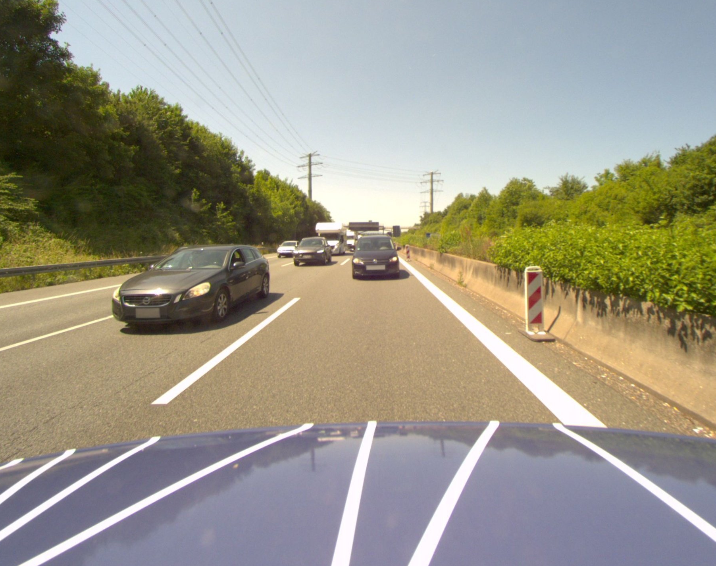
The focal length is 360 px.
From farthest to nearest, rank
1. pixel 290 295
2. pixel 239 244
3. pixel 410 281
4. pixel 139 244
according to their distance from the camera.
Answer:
pixel 239 244
pixel 139 244
pixel 410 281
pixel 290 295

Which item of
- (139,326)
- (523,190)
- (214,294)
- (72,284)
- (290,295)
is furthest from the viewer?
(523,190)

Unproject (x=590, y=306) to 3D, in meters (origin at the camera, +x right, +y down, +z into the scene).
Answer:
(2.88, 0.27, 4.40)

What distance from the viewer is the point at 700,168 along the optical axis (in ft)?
90.7

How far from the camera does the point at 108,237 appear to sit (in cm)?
2452

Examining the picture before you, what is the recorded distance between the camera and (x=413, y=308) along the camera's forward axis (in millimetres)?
8456

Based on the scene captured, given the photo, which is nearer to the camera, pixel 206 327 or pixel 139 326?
pixel 139 326

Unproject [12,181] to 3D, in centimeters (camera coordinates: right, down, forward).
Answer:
(-1941, -575, 2068)

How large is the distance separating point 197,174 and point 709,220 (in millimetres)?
48513

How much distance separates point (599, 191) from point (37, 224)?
5398 cm

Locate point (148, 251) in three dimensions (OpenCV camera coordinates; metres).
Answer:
(-14.73, -2.36, 26.11)

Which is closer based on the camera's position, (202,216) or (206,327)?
(206,327)

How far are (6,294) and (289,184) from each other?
199 feet

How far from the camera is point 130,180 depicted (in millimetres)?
31455

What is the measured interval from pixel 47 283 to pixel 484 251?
15932 mm

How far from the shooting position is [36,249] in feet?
59.5

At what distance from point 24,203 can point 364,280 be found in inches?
740

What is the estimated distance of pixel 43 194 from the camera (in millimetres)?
22472

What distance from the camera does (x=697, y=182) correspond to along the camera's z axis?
27.2 metres

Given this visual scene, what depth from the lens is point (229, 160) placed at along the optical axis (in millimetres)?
50409

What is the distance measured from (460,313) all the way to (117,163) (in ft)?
121

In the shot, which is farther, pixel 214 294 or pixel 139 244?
pixel 139 244

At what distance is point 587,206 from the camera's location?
44853 millimetres
